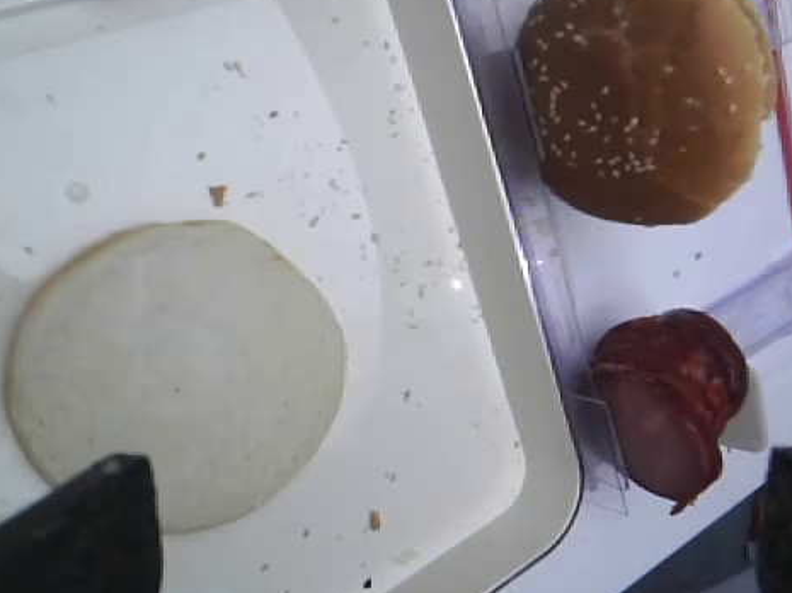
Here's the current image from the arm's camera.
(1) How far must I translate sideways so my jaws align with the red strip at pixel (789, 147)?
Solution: Right by 16.2cm.
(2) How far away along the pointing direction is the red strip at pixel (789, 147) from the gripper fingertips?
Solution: 30.1cm.
